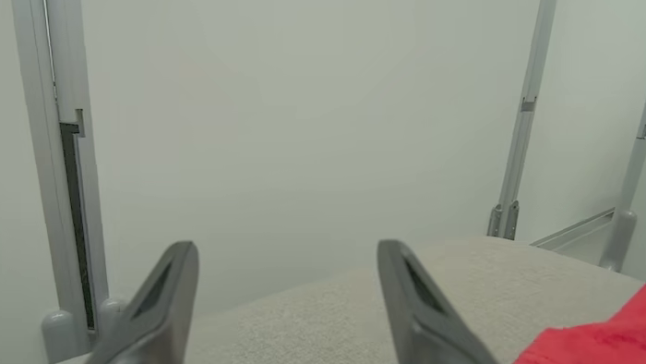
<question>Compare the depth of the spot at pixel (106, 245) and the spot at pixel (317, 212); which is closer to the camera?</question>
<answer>The spot at pixel (106, 245).</answer>
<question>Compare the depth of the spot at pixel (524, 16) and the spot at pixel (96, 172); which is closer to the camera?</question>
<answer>The spot at pixel (96, 172).</answer>
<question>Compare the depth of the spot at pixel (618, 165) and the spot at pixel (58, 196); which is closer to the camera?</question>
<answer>The spot at pixel (58, 196).</answer>
